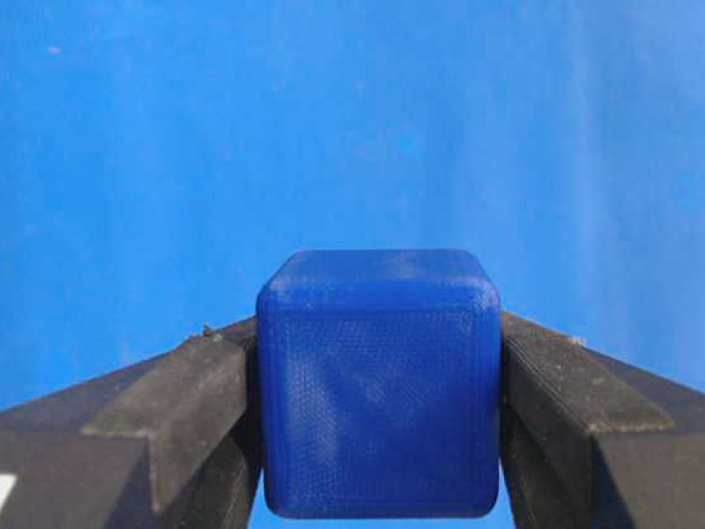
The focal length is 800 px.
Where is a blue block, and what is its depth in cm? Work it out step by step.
Pixel: (378, 342)
Endpoints: (262, 383), (498, 383)
Apparent size = 498 − 262 = 236 px
True size ≈ 3.8 cm
Depth = focal length × true size ÷ apparent size = 800 × 3.8 ÷ 236 = 12.9 cm
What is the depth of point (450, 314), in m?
0.127
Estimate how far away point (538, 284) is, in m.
0.388
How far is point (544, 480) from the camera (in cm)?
12.8
